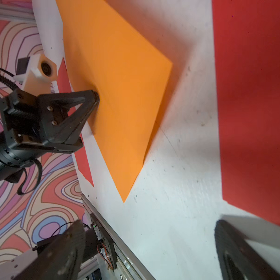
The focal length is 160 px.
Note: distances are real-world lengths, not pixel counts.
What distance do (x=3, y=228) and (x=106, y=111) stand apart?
2.233 ft

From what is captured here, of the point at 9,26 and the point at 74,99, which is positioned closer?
the point at 74,99

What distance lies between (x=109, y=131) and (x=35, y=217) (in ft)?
2.087

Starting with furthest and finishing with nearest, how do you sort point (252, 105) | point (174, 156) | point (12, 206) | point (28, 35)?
point (28, 35), point (12, 206), point (174, 156), point (252, 105)

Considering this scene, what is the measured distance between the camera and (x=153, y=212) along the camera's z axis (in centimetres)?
16.3

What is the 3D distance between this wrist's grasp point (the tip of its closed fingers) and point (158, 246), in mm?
98

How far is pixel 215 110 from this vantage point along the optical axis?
0.256 feet

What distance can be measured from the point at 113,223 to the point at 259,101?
331 millimetres

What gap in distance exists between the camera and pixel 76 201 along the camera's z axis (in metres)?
0.720

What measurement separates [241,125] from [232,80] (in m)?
0.019

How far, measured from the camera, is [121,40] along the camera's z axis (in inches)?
4.77

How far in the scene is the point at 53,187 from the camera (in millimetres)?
686

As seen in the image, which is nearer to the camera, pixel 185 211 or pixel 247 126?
pixel 247 126

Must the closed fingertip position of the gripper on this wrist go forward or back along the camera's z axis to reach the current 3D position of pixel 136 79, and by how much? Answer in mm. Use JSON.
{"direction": "forward", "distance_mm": 23}

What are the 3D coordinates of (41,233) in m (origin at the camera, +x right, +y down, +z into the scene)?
(-0.387, 0.345, 0.655)

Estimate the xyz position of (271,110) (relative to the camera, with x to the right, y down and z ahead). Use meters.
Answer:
(0.052, -0.011, 0.058)

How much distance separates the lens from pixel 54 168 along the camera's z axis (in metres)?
0.691

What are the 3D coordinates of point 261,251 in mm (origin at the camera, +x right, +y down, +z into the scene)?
(62, 53, 74)

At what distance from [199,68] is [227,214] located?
0.078m

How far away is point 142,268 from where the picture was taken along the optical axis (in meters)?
0.236

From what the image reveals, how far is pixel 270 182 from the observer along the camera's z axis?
0.211 ft

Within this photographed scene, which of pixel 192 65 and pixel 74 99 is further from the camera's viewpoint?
pixel 74 99

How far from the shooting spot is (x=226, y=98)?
72 mm

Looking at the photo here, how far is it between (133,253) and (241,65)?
0.941ft

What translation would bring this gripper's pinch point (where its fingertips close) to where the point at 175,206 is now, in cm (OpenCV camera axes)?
(2.2, 0.1, 3.4)

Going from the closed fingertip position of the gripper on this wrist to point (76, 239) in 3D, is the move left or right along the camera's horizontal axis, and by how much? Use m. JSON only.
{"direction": "left", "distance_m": 0.043}

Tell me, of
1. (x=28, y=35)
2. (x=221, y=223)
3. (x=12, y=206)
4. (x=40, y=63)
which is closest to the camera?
(x=221, y=223)
